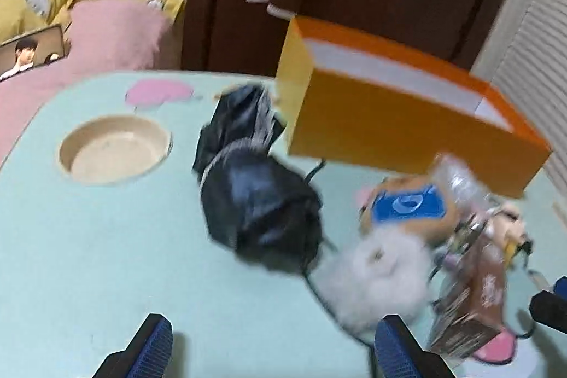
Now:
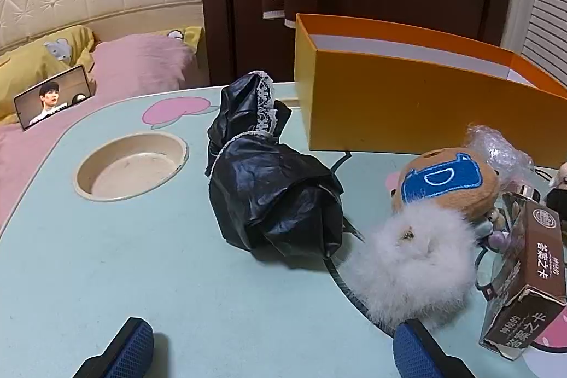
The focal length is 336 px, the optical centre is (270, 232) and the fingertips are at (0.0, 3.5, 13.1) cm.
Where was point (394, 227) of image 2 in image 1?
[366, 247]
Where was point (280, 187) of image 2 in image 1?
[273, 202]
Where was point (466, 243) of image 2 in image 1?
[425, 265]
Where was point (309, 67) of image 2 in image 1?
[300, 76]
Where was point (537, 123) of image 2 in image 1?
[501, 157]
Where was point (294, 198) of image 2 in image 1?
[284, 213]
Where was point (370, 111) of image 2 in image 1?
[351, 128]
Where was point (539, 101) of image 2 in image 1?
[507, 140]
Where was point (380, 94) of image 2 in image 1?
[364, 115]
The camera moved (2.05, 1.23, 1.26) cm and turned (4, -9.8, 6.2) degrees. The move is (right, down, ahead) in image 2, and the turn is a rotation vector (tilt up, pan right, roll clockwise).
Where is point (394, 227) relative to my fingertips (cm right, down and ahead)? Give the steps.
Same point in image 1: (366, 247)
Lens distortion: small
Corrected for the turn = (366, 247) rotated by (-4, 9.8, -6.2) degrees = (435, 258)
Disparity in x = 435 - 394 = 41 px
Pixels from centre = 435 - 270 = 165 px
Depth = (focal length × move right - pixels from centre × move ahead) / disparity = (336 × 2.05 - 165 × 1.26) / 41 = (688.8 - 207.9) / 41 = 480.9 / 41 = 11.7 cm
Right of the camera ≈ 4.5 cm
Down from the camera ≈ -0.2 cm
Offset = (right, down, depth) - fingertips = (4.5, -0.2, 11.7) - (0.0, 3.5, 13.1) = (4.5, -3.7, -1.4) cm
Between the fingers? no
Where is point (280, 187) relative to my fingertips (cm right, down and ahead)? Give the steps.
Same point in image 1: (273, 202)
Lens distortion: small
Corrected for the turn = (273, 202) rotated by (-4, 9.8, -6.2) degrees = (329, 222)
Disparity in x = 329 - 280 = 49 px
Pixels from centre = 329 - 270 = 59 px
Depth = (focal length × move right - pixels from centre × move ahead) / disparity = (336 × 2.05 - 59 × 1.26) / 49 = (688.8 - 74.34) / 49 = 614.46 / 49 = 12.5 cm
Right of the camera = (x - centre x) × depth / focal length = (280 - 270) × 12.5 / 336 = 0.4 cm
Down from the camera = (y - centre y) × depth / focal length = (187 - 232) × 12.5 / 336 = -1.7 cm
Offset = (right, down, depth) - fingertips = (0.4, -1.7, 12.5) - (0.0, 3.5, 13.1) = (0.4, -5.2, -0.6) cm
Between the fingers? no
